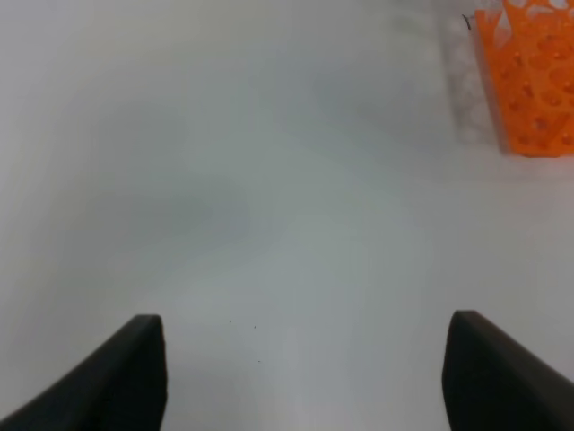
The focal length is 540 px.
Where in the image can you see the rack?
[529, 81]

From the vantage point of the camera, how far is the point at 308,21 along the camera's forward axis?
52.3 centimetres

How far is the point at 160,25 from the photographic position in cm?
51.0

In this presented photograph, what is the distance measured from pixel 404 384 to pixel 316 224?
13.3 cm

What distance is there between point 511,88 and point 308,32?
19.0 cm

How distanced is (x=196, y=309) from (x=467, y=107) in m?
0.295

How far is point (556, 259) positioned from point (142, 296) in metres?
0.313

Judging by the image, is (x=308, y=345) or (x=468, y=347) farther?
(x=308, y=345)

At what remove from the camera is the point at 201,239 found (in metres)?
0.412

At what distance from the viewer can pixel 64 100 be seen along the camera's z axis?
465mm

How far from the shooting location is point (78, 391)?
8.9 cm

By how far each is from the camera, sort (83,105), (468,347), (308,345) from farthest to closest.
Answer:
(83,105)
(308,345)
(468,347)

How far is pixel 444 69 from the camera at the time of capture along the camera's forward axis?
1.660 ft

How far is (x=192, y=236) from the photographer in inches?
16.25

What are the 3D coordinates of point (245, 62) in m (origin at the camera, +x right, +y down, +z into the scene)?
(-0.043, -0.142, 0.495)

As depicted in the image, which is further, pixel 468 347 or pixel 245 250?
pixel 245 250

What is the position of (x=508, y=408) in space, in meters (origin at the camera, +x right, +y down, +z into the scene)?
(0.036, 0.032, 0.092)

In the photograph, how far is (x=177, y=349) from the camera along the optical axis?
1.226 ft
